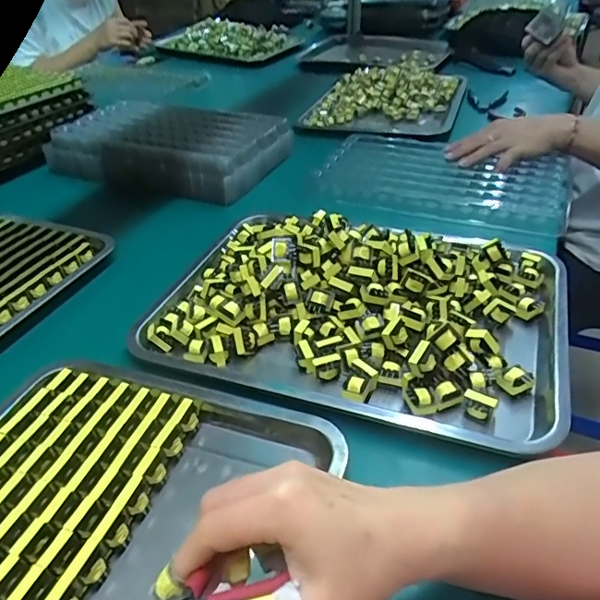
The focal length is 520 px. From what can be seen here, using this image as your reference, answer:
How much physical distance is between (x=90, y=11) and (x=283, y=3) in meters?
0.703

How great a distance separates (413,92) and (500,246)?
2.039ft

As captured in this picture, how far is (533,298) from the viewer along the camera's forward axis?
50.8 cm

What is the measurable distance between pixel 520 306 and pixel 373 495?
0.319 metres

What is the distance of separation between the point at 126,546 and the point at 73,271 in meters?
0.354

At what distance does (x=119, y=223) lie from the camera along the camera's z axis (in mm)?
835

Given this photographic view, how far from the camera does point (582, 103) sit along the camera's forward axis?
3.223 feet

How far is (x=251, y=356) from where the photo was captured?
49.6cm

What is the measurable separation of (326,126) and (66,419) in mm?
738

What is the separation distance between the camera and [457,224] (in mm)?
679

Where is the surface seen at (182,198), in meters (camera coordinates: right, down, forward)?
(-0.178, -0.154, 0.782)

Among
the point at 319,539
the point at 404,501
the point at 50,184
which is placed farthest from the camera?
the point at 50,184

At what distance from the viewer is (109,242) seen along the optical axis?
25.49 inches

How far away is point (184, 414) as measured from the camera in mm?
413

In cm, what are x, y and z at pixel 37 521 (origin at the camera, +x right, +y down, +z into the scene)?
(-17.6, 14.8, 34.7)

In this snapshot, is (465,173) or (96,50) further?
(96,50)

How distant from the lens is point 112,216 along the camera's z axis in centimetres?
83.3

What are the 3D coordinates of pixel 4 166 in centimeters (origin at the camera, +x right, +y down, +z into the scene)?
(-48.9, -22.1, 85.6)

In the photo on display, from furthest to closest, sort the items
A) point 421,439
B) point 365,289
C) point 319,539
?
point 365,289 → point 421,439 → point 319,539

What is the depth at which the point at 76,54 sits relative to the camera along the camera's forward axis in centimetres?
137.2

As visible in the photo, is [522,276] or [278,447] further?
[522,276]

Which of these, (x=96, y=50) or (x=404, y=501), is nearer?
(x=404, y=501)

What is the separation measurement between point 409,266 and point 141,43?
1280 millimetres
